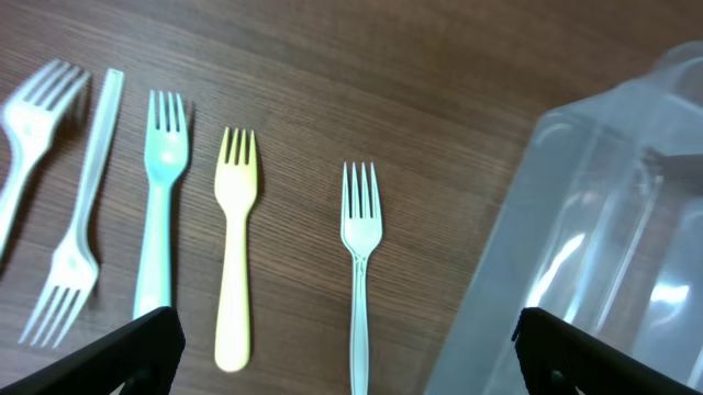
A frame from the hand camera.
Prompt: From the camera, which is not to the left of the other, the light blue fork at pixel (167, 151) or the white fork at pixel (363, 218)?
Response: the white fork

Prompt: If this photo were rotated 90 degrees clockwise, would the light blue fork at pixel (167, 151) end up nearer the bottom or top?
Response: top

